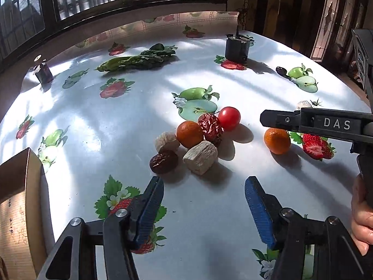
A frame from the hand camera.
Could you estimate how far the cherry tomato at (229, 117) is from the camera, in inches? approximately 8.3 in
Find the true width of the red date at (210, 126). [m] approximately 0.024 m
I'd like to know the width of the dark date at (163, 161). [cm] approximately 3.2 cm
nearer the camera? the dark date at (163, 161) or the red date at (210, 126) the dark date
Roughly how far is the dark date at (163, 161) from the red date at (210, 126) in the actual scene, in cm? approximately 6.8 cm
